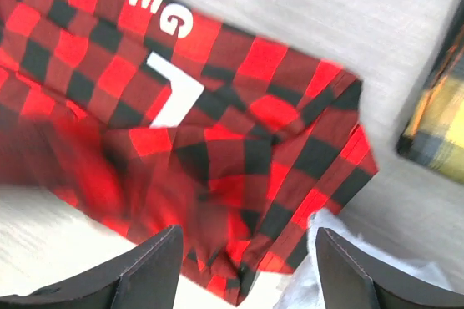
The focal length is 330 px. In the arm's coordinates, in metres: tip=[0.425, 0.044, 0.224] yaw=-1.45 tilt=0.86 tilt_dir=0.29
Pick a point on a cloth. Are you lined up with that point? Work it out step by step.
Cloth: at (148, 86)
Going straight down, the gripper lands at: (285, 206)
Offset right in the picture ≈ -0.153 m
Offset up in the picture ≈ 0.129 m
Picture right, in the arm's axes = (cos(yaw), sin(yaw)) = (cos(-1.45), sin(-1.45)) = (0.121, -0.993)
Picture up, in the arm's axes = (-sin(yaw), cos(yaw)) = (0.993, 0.121)
Move = offset right · picture right + offset up · picture up = -0.153 · (0.121, -0.993) + 0.129 · (0.993, 0.121) = (0.110, 0.168) m
Target = tip + move = (0.425, 0.044) + (0.110, 0.168) = (0.535, 0.212) m
Length of the move = √(0.110² + 0.168²) = 0.201 m
Lined up (within 0.02 m)? 0.201 ≥ 0.02, so no
